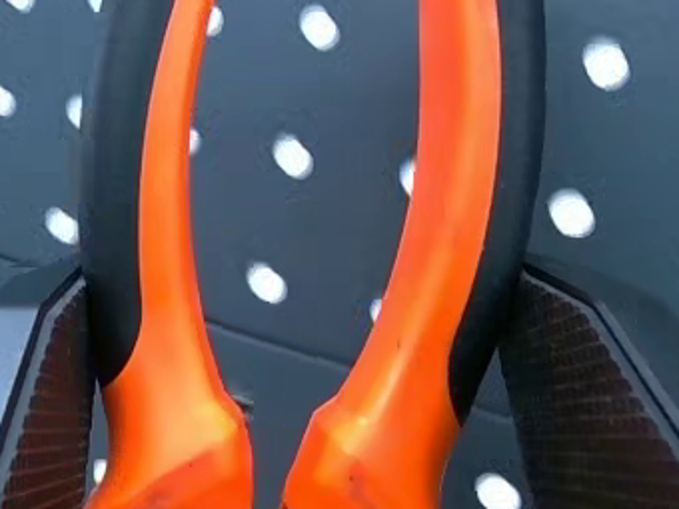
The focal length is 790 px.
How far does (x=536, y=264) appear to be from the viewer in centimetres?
9.1

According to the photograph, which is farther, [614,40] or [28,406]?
[614,40]

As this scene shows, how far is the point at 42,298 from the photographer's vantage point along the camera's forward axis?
7.8 centimetres

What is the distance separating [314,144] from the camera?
146mm

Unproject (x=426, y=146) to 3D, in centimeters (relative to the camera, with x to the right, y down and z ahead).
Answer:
(0.9, -1.2, 8.7)

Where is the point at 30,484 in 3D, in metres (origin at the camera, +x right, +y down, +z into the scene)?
(-0.026, 0.020, 0.065)

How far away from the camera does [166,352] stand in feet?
0.266

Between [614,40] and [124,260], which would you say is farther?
[614,40]

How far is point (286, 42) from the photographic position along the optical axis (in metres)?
0.144

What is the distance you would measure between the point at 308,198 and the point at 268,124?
16 millimetres

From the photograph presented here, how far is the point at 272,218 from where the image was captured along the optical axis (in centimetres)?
14.8

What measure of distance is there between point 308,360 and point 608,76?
7.1cm

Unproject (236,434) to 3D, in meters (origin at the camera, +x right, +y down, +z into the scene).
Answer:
(-0.011, 0.019, 0.082)

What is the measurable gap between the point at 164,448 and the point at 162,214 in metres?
0.024

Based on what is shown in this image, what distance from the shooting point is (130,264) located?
0.263 feet

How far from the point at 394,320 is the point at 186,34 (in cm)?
3.7

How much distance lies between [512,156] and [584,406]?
25mm

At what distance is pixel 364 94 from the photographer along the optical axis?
0.469ft

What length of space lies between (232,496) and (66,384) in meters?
0.020

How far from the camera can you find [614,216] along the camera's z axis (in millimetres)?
137

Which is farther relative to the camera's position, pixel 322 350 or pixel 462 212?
pixel 322 350
